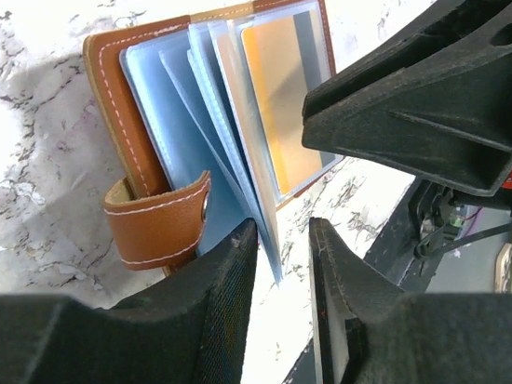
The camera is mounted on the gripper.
Operator: Straight-line distance, gripper fingertips to the wallet?
Robot: about 2 inches
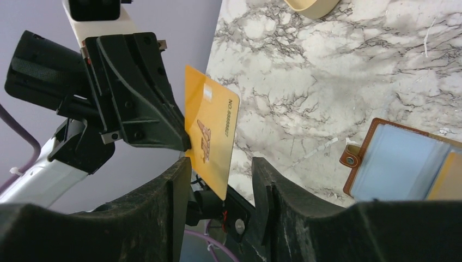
Operator: Straight-line distance, gripper fingertips to the card holder at (438, 144)?
Robot: about 9 inches
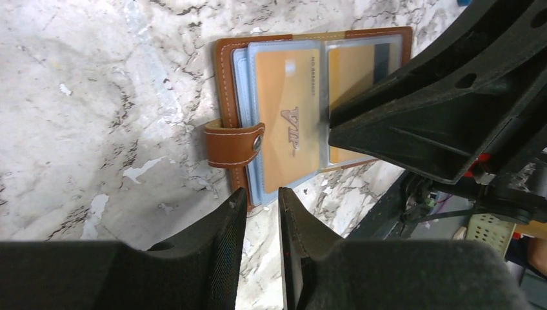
Operator: Straight-line distance, gripper fingertips to the card holder at (248, 143)?
Robot: about 1 inch
